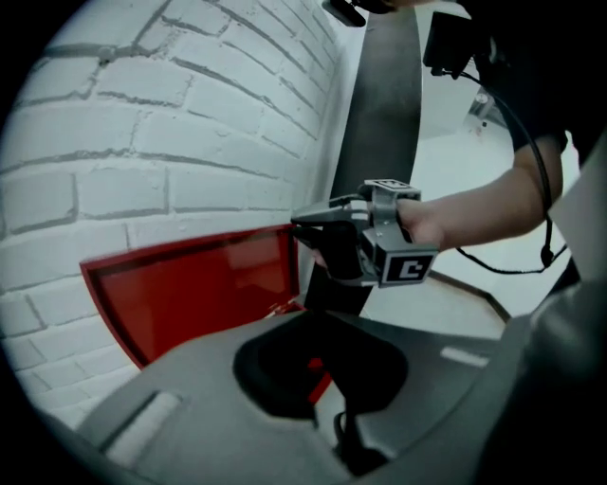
Q: Is the camera more than 400 millimetres away from the spot at pixel column 202, row 188? True or false?
A: False.
Q: What margin of depth does the spot at pixel column 200, row 210 have over the spot at pixel column 403, row 194? A rough figure will do.
A: 23 millimetres.
Q: Find how much deeper the spot at pixel column 329, row 185 is than the spot at pixel column 305, row 134 in this image. A rough figure will do.
A: 98 millimetres.
Q: quick q: the spot at pixel column 281, row 137 farther from cam than the spot at pixel column 401, row 157? True or false?
A: False.
